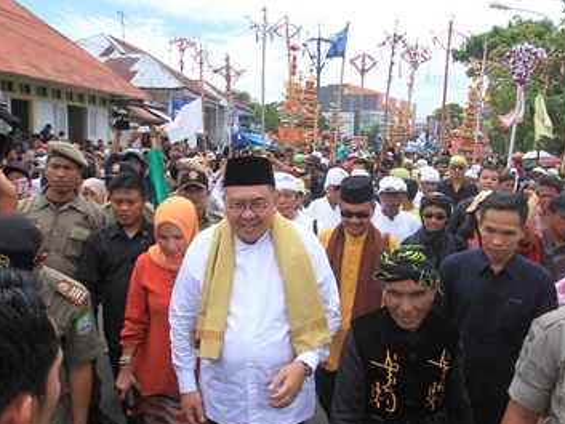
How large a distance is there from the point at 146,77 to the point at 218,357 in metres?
36.1

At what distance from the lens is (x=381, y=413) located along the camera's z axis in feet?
7.16

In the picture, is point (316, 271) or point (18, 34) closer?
point (316, 271)

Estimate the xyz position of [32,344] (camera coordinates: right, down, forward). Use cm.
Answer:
(-55, 29, 111)

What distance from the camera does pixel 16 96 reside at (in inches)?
696

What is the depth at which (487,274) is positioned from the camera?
8.84 ft

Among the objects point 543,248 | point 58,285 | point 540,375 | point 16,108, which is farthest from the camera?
point 16,108

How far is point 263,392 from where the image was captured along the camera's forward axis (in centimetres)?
227

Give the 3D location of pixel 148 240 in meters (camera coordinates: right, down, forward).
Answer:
(-0.97, 0.21, 3.61)

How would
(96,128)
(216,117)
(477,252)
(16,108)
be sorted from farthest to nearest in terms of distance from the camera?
(216,117), (96,128), (16,108), (477,252)

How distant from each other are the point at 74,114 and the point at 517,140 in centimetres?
2615

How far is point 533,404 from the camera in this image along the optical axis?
1.83 meters

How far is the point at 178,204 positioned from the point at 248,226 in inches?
35.4

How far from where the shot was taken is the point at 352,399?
2.18 m

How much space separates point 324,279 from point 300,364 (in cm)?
47

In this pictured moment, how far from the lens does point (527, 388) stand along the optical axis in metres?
1.84

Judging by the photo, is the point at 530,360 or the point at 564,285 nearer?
the point at 530,360

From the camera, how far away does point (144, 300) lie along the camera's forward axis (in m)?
2.96

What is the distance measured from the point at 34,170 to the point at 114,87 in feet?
46.1

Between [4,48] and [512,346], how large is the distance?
18.8m

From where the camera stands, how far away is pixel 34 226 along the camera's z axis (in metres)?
2.19

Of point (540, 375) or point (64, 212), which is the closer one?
point (540, 375)

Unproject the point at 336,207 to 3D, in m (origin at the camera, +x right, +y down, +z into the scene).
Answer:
(0.62, -0.05, 5.48)
